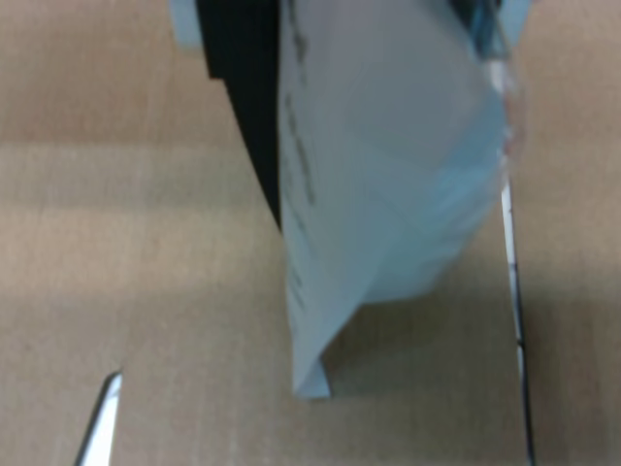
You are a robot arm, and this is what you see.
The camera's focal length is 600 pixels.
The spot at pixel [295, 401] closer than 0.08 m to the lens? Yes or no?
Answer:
no
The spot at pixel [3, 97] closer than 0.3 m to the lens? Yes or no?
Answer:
yes
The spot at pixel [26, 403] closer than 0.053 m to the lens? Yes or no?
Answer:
no
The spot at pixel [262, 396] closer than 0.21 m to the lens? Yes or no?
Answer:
yes
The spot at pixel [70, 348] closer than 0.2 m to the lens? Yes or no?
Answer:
yes
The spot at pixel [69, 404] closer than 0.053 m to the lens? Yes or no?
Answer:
no
